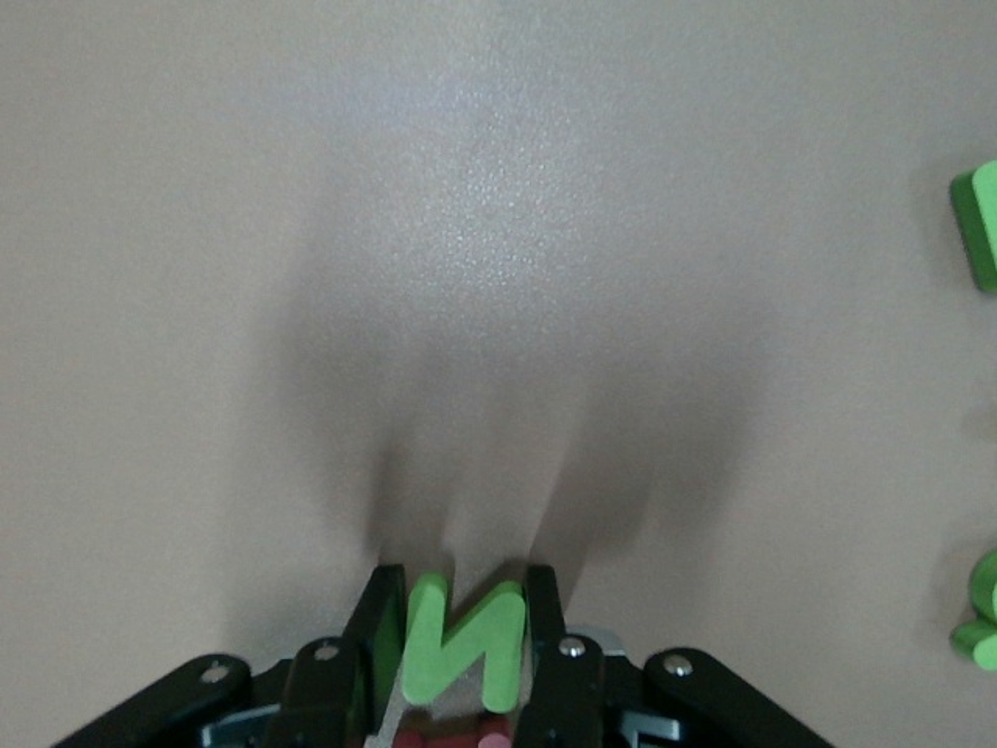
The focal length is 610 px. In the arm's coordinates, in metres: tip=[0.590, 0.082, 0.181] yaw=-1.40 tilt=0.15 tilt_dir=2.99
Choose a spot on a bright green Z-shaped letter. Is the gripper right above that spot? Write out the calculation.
Bright green Z-shaped letter: at (466, 641)
Spot straight below the gripper: (462, 595)
Error right in the image ≈ 0.003 m
Error up in the image ≈ -0.002 m
Image right, in the arm's axes = (cos(yaw), sin(yaw)) = (cos(-1.40), sin(-1.40)) = (0.170, -0.985)
Image up, in the arm's axes = (-sin(yaw), cos(yaw)) = (0.985, 0.170)
Move = error right × image right + error up × image up = 0.003 × (0.170, -0.985) + (-0.002) × (0.985, 0.170) = (-0.001, -0.003) m
New position = tip + move = (0.590, 0.082) + (-0.001, -0.003) = (0.589, 0.079) m
Distance to move = √((-0.001)² + (-0.003)²) = 0.003 m
Lined up (within 0.02 m)? 0.003 < 0.02, so yes
